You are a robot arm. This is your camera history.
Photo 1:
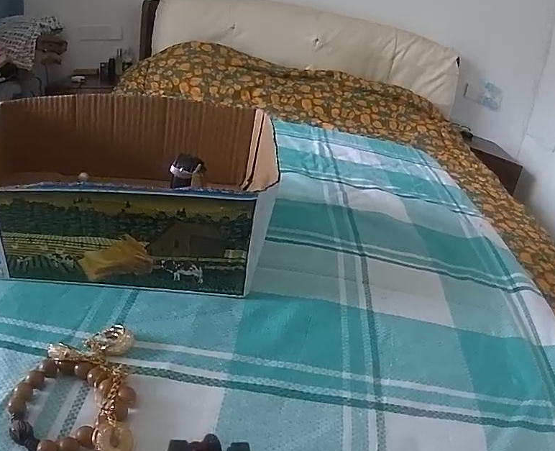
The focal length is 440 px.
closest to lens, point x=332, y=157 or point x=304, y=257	point x=304, y=257
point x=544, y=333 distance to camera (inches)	14.1
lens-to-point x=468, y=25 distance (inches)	90.9
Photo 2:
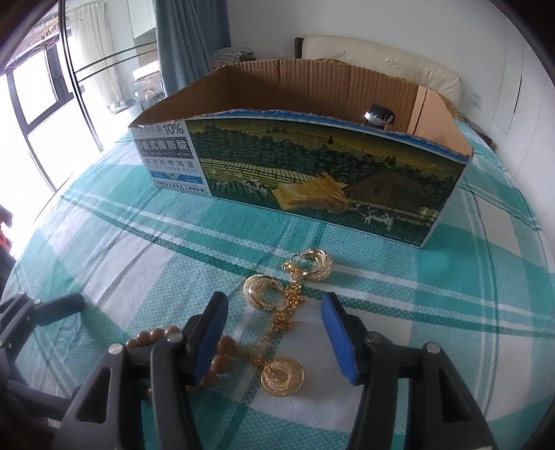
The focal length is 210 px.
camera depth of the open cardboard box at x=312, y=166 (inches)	4.9
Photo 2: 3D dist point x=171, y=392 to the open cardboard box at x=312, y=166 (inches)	5.2
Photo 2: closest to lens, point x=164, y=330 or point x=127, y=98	point x=164, y=330
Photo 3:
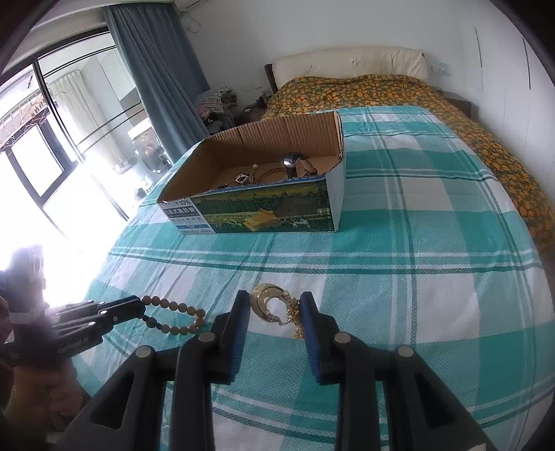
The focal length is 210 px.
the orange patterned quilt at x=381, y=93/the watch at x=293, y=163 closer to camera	watch
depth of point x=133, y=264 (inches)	14.2
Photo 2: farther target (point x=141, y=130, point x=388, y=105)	point x=388, y=105
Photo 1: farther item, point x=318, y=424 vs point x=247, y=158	point x=247, y=158
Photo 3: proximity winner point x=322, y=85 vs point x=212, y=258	point x=212, y=258
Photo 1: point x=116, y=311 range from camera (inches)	11.3
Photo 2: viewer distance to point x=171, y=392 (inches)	1.8
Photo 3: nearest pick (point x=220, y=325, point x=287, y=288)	point x=220, y=325
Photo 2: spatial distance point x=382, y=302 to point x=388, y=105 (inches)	9.9
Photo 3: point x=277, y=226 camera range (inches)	11.1
